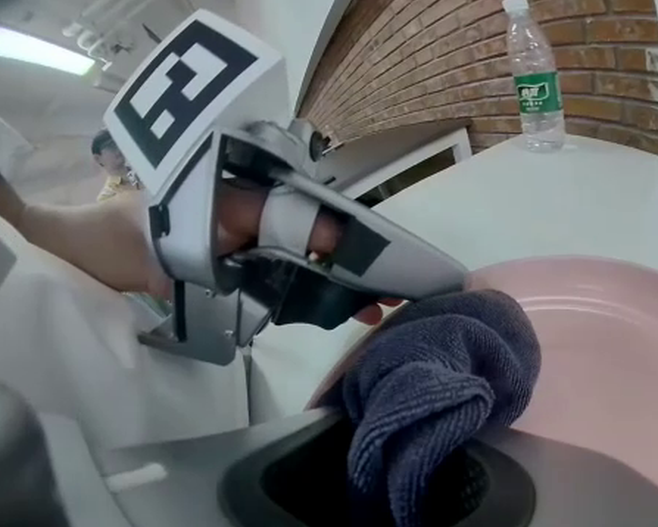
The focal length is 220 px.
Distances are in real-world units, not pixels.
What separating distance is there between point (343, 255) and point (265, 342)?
19.7 cm

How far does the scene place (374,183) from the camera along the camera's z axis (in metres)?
0.709

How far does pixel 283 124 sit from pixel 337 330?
0.162 metres

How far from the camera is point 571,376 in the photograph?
61 mm

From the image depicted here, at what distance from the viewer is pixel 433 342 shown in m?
0.078

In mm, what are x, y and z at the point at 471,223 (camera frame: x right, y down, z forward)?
(146, -47, 202)

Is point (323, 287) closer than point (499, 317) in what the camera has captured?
No

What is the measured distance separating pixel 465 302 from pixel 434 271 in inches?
0.97

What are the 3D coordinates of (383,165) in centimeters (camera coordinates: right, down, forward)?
(16.4, -31.9, 68.4)

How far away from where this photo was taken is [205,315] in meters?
0.103

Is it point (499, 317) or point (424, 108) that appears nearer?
point (499, 317)

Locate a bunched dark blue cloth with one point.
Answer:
[433,370]

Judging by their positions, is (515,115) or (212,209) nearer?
(212,209)

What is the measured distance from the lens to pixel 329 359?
17.8 cm

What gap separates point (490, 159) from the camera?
0.287m

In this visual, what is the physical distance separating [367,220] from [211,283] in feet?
0.197

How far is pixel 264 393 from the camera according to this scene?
0.610 ft

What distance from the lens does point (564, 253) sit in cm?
11.3
